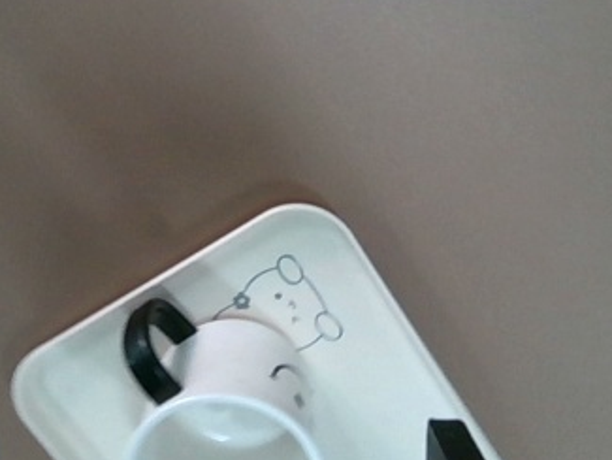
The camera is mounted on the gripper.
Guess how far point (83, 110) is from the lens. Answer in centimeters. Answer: 37
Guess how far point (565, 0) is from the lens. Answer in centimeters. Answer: 36
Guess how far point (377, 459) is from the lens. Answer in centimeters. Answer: 45
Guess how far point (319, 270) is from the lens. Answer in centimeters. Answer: 41
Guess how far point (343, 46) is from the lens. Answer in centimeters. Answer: 37
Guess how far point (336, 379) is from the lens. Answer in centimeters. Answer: 43
